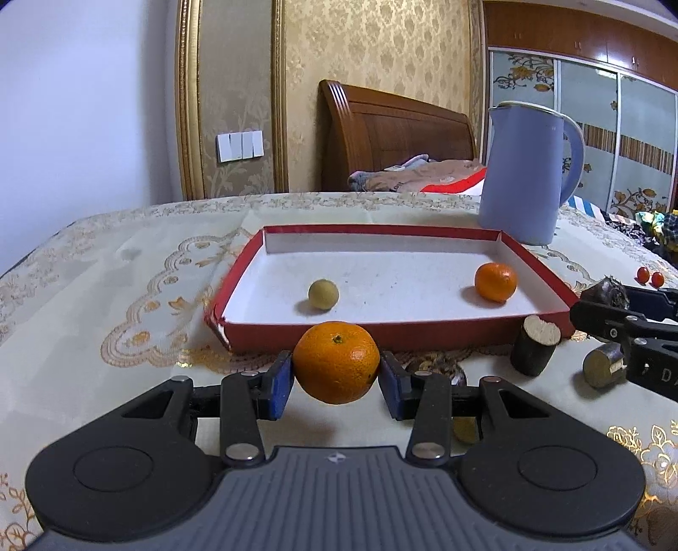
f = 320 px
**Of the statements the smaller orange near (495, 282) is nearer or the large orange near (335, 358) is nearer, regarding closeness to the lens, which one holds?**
the large orange is nearer

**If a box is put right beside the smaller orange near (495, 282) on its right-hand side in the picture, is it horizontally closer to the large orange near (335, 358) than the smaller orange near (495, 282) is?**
no

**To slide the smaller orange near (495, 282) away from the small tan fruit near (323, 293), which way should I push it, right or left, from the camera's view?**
right

